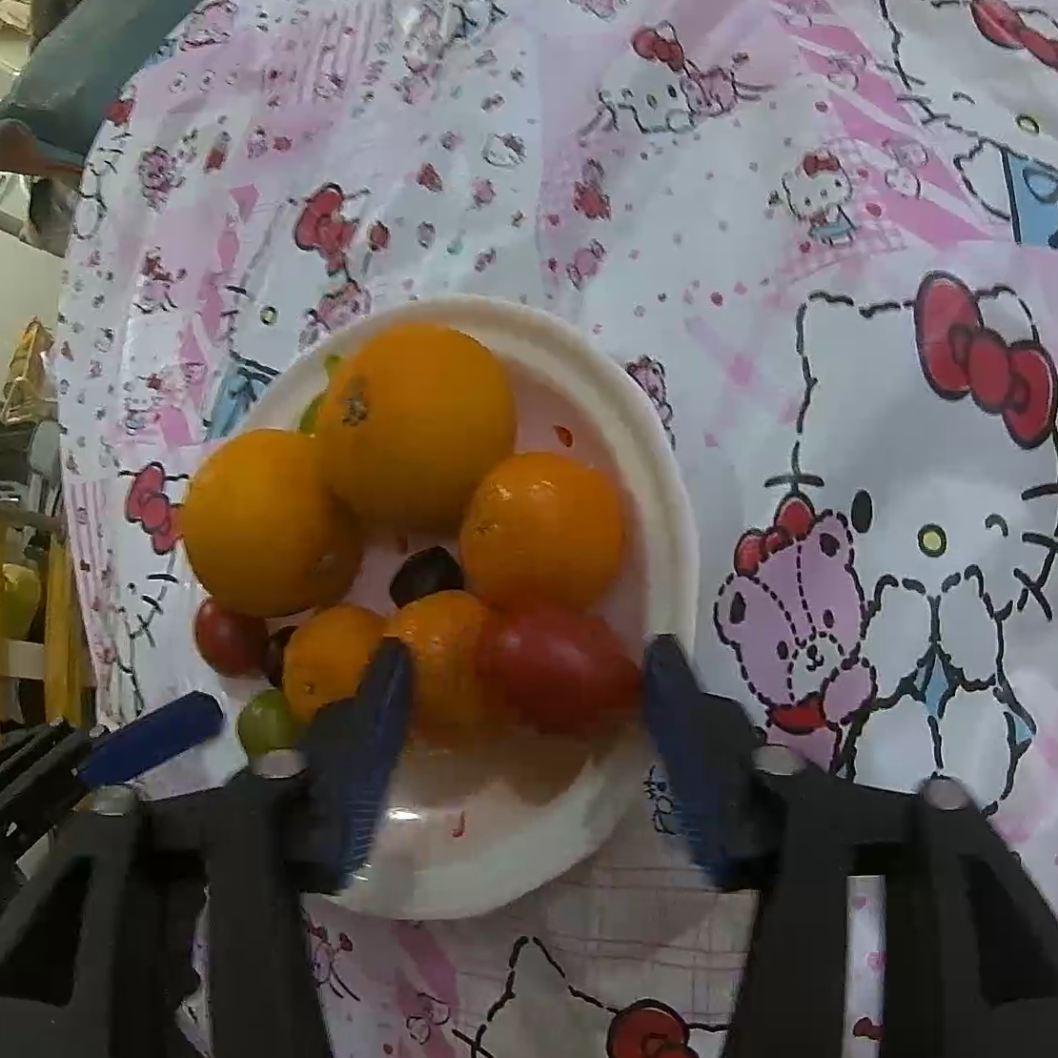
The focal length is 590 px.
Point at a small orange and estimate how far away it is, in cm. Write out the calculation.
Position in the image: (542, 533)
Edges: (462, 525), (624, 534)
Size in the image = sqrt((624 - 462)^2 + (534 - 525)^2) = 162 px
Real size: about 4.0 cm
Distance from the camera = focal length * real size / size in the image = 590 * 4.0 / 162 = 14.6 cm
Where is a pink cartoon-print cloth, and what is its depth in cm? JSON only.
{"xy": [924, 180], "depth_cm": 12.1}
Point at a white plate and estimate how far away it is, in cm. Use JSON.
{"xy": [474, 829], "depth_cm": 14.9}
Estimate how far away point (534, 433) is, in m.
0.177
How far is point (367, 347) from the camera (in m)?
0.159
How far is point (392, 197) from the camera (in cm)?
22.5
